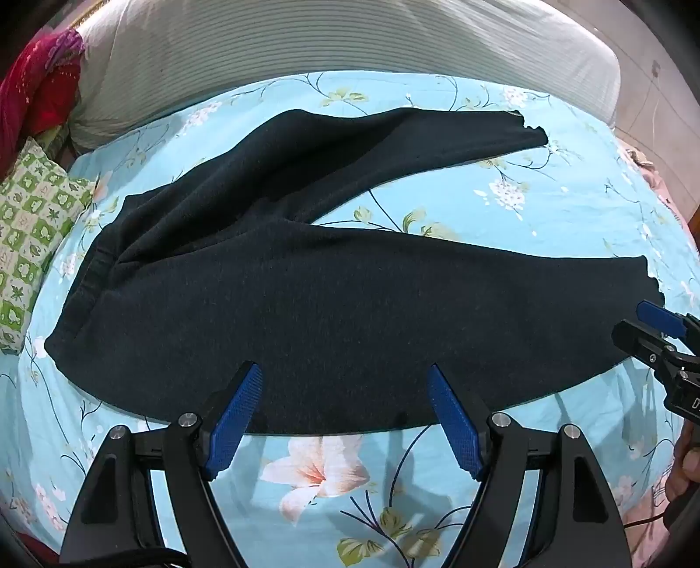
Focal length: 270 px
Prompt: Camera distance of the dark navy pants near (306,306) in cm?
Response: ~19.1 cm

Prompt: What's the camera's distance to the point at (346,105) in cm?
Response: ~31.9 cm

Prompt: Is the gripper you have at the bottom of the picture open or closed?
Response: Open

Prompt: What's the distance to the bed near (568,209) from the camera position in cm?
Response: ~23.9 cm

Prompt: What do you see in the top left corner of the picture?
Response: A red cloth

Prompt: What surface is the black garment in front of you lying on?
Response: A light blue floral bedsheet

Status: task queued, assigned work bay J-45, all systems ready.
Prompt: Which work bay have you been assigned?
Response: I have been assigned work bay J-45.

